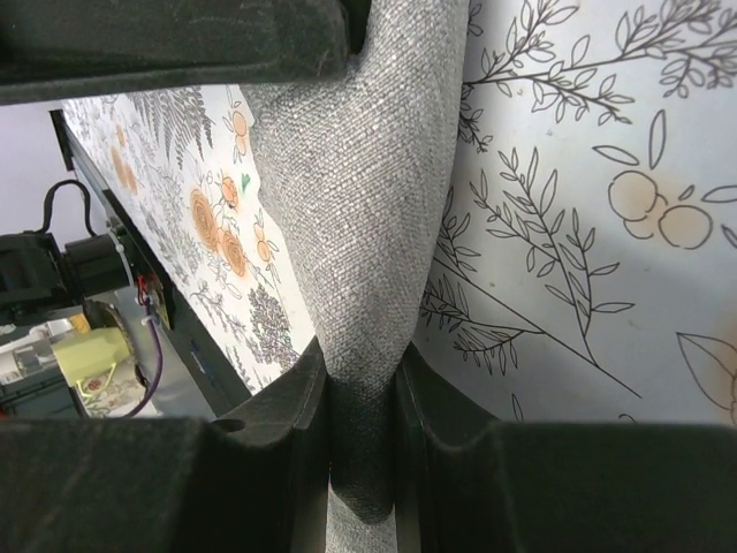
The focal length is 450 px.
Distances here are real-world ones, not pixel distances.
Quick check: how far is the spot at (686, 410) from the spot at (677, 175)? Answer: Just about 5 centimeters.
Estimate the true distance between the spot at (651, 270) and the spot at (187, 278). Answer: Close to 34 centimeters.
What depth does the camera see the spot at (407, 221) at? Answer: Its depth is about 9 centimeters.
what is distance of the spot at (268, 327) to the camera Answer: Estimated at 26 centimeters.
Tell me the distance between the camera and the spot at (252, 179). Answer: It's about 21 centimeters away.
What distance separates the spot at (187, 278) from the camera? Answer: Somewhere near 36 centimeters.
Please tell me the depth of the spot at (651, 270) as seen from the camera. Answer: Its depth is about 9 centimeters.
